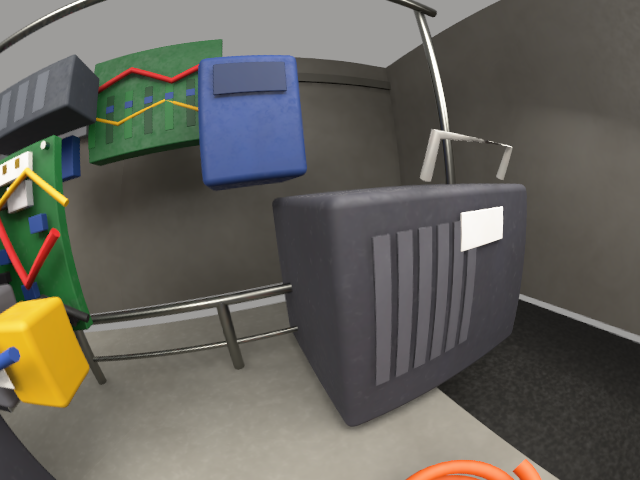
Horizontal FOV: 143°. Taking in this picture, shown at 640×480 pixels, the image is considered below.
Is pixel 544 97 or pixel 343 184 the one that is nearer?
pixel 544 97

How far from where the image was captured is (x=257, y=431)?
890mm

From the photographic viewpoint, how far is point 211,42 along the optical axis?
1.314 metres

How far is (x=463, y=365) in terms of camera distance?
105.9 cm

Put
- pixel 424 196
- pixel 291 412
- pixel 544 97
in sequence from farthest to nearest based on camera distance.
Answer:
pixel 544 97, pixel 291 412, pixel 424 196

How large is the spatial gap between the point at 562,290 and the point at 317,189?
2585 millimetres

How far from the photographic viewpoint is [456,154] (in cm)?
220.5

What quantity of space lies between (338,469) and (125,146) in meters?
2.060

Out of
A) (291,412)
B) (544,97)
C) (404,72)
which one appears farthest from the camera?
(404,72)

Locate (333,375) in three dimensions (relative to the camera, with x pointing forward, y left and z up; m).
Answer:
(0.920, -0.054, -0.538)

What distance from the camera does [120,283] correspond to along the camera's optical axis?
7.127ft

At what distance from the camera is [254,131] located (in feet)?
3.718

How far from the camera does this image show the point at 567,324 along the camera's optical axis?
1.993 m

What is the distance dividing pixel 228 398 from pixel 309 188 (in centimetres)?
219.7

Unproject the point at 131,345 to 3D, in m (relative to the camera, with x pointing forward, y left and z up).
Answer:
(1.542, 1.510, -0.845)

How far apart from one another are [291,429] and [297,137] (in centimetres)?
137.5

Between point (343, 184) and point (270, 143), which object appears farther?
point (343, 184)

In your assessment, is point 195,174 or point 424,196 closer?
point 424,196

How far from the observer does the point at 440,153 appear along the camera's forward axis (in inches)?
94.79

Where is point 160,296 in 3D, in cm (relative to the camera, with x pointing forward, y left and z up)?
(235.8, 172.6, -61.1)

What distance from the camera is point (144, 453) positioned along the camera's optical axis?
25.84 inches

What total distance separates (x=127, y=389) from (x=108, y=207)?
1.895m

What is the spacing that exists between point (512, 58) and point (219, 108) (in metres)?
2.226
